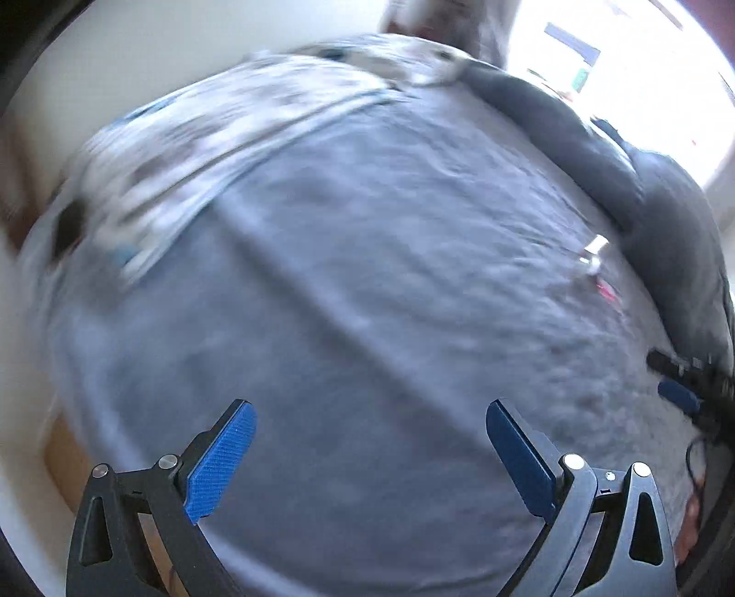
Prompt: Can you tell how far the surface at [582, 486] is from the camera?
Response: 50 mm.

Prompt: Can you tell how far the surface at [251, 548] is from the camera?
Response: 145 mm.

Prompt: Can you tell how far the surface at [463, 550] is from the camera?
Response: 167 mm.

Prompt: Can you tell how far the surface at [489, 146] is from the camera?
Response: 492 mm.

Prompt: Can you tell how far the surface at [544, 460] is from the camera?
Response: 64 mm.

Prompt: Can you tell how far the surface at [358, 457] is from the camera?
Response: 194 mm.

